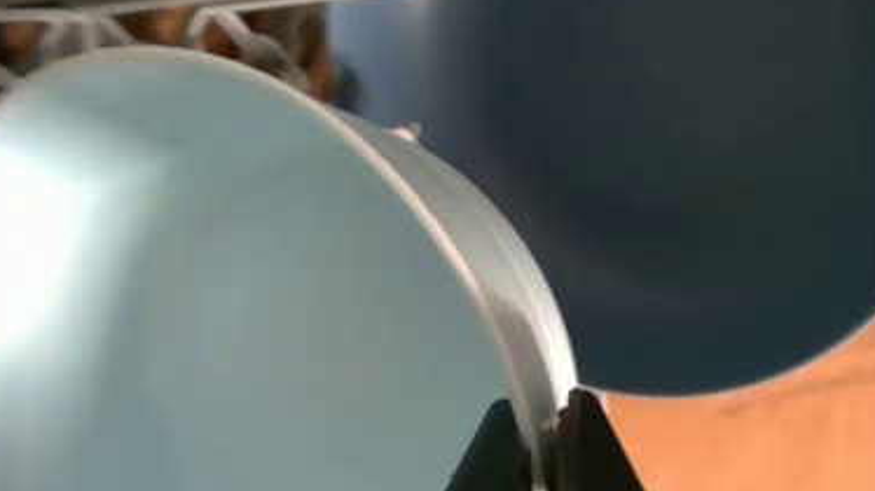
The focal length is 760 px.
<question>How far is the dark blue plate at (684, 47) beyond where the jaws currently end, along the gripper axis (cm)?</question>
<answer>16.4 centimeters</answer>
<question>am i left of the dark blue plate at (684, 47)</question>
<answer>Yes</answer>
